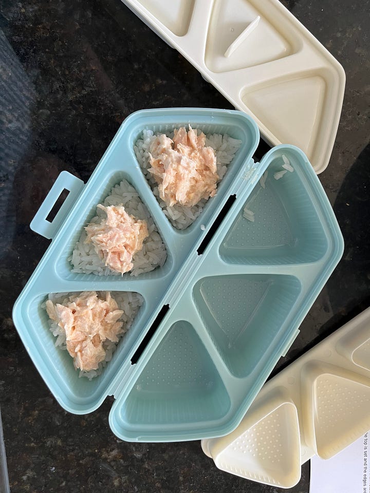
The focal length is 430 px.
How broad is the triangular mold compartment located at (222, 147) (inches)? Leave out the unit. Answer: 3
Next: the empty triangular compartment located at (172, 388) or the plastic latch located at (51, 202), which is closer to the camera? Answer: plastic latch
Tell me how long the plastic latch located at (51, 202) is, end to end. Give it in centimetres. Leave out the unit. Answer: 4
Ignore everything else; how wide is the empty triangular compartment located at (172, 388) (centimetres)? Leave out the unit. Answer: 6
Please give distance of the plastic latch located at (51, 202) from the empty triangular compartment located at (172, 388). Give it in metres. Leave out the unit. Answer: 0.16
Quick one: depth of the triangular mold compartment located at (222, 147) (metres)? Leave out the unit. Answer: 0.29
